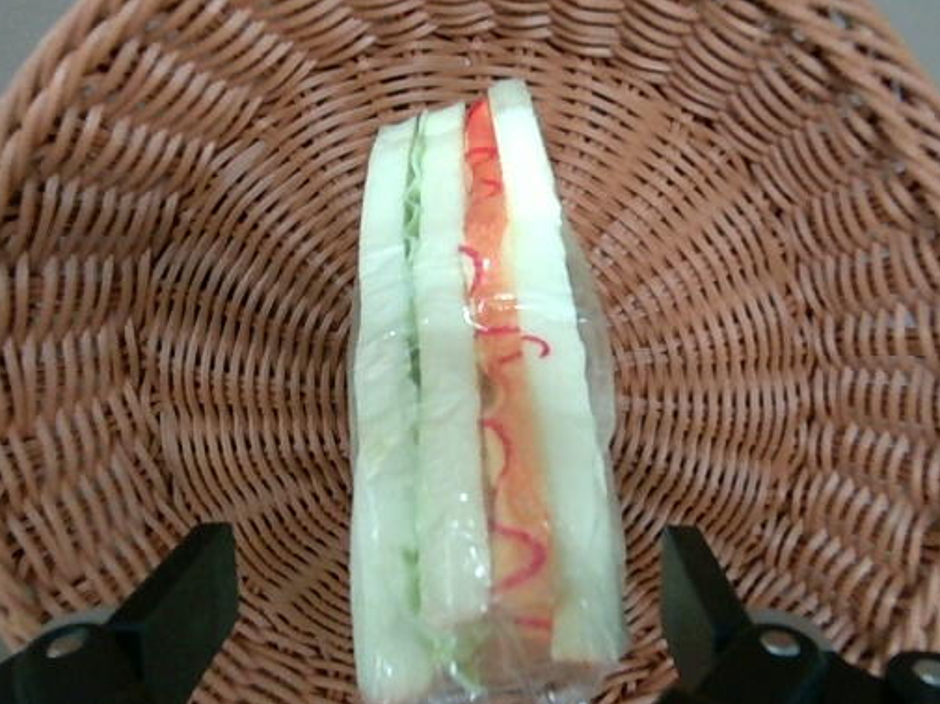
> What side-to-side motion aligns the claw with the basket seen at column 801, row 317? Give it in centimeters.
Right by 10.7cm.
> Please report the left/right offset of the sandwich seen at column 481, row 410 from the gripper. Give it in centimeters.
Right by 0.7cm.
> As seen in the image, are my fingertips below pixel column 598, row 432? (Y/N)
Y.
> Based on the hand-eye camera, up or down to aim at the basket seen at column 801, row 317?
Up.
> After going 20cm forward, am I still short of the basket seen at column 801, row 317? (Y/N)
N.
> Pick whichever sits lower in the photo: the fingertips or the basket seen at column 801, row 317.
The fingertips.
